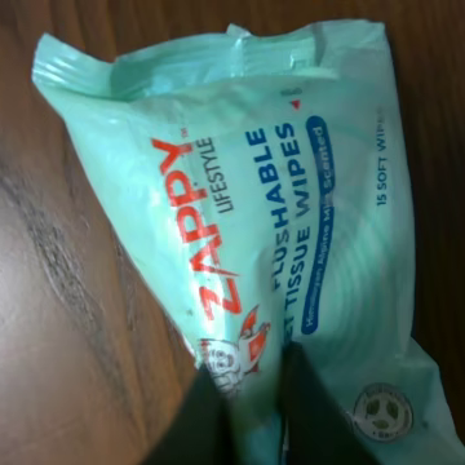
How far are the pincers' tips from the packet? 5.6 cm.
